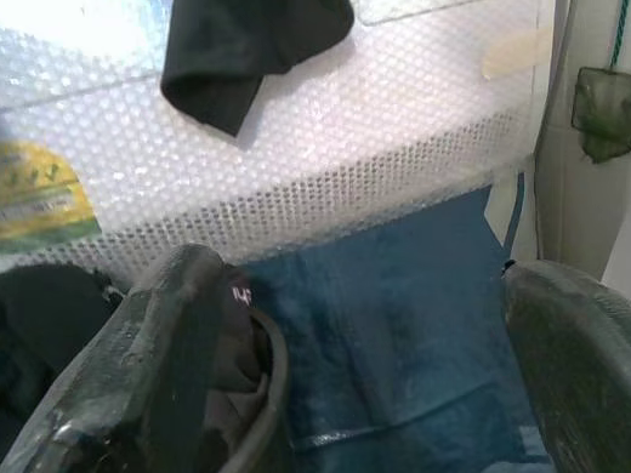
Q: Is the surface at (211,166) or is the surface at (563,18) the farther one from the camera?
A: surface at (563,18)
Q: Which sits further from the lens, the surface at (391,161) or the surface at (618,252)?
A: surface at (618,252)
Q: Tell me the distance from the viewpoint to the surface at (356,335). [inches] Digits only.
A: 19.5
